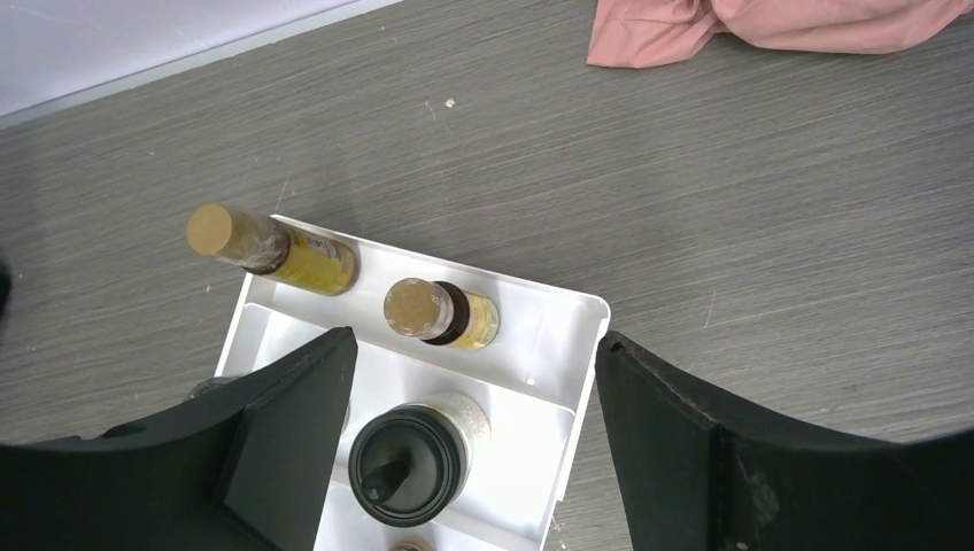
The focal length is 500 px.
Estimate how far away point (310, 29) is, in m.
0.444
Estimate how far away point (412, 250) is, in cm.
40.1
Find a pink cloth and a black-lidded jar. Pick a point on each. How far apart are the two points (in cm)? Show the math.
Pink cloth: at (650, 33), depth: about 36.8 cm
Black-lidded jar: at (417, 444), depth: about 26.4 cm
Gap across the image: about 31.6 cm
Depth gap = 36.8 - 26.4 = 10.4 cm
Total distance = sqrt(gap across the image^2 + depth gap^2) = sqrt(31.6^2 + 10.4^2) = 33.3 cm
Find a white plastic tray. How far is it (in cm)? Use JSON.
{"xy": [525, 378], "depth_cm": 36.8}
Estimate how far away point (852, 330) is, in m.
0.336
